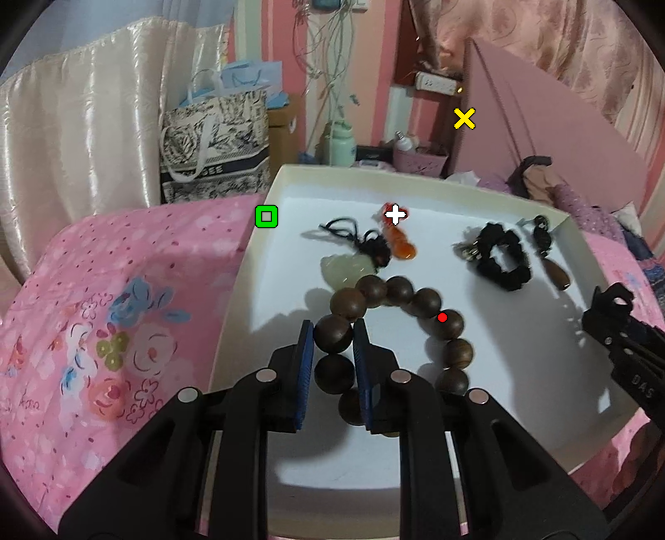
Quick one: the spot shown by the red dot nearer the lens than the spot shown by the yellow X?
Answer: Yes
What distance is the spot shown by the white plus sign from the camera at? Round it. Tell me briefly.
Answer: 20 centimetres, roughly.
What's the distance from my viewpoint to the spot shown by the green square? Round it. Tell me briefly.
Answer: Estimated at 17 centimetres.
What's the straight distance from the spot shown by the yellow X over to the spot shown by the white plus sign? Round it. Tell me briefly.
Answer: It's about 75 centimetres.
